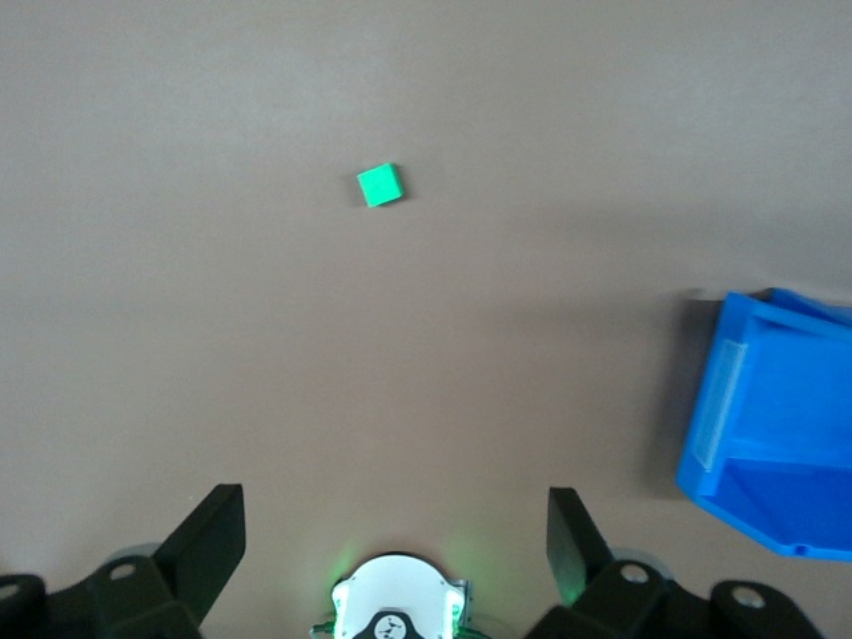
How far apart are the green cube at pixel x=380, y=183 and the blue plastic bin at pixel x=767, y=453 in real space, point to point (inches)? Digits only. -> 21.9
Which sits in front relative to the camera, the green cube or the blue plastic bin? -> green cube
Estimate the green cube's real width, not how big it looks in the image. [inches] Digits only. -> 1.6
